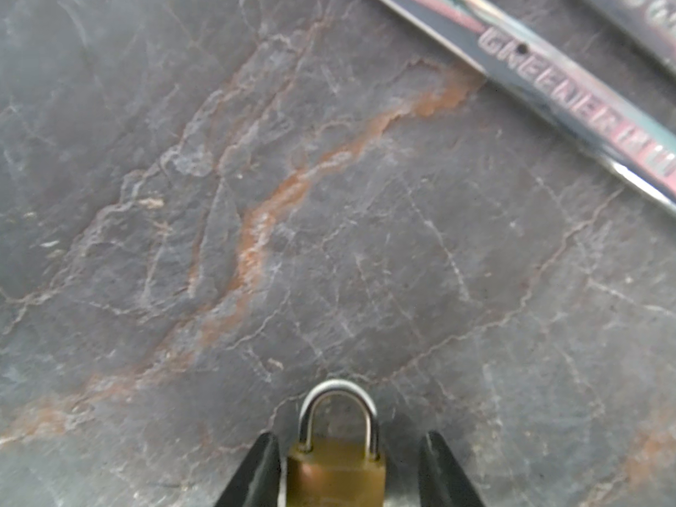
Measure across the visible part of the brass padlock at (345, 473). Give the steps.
Physical size ≈ 2.4 cm
Edges: (287, 470), (384, 476)
Apparent size = √((384 − 287)² + (476 − 470)²) = 97 px
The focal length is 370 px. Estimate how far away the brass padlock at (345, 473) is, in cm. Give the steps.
Depth = focal length × physical size ÷ apparent size = 370 × 2.4 ÷ 97 = 9.2 cm
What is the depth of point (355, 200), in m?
0.093
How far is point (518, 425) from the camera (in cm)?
9.5
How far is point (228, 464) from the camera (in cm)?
10.2
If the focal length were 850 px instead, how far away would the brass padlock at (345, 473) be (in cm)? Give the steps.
Depth = focal length × physical size ÷ apparent size = 850 × 2.4 ÷ 97 = 21.0 cm
